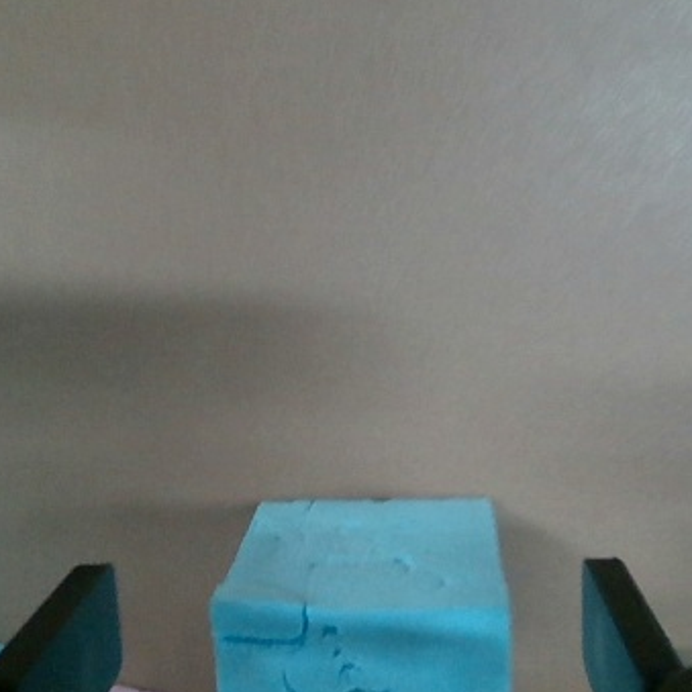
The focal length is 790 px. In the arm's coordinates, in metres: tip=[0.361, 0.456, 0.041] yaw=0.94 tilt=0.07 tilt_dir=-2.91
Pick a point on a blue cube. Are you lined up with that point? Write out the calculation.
Blue cube: pixel (360, 639)
Spot straight below the gripper: (353, 570)
Gap right in the image ≈ 0.003 m
Gap up in the image ≈ -0.007 m
Image right, in the arm's axes = (cos(yaw), sin(yaw)) = (cos(0.94), sin(0.94)) = (0.590, 0.808)
Image up, in the arm's axes = (-sin(yaw), cos(yaw)) = (-0.808, 0.590)
Move = gap right × image right + gap up × image up = 0.003 × (0.590, 0.808) + (-0.007) × (-0.808, 0.590) = (0.007, -0.002) m
Goal = tip + move = (0.361, 0.456) + (0.007, -0.002) = (0.368, 0.454) m
Length of the move = √(0.007² + (-0.002)²) = 0.007 m
Lined up (within 0.02 m)? 0.007 < 0.02, so yes
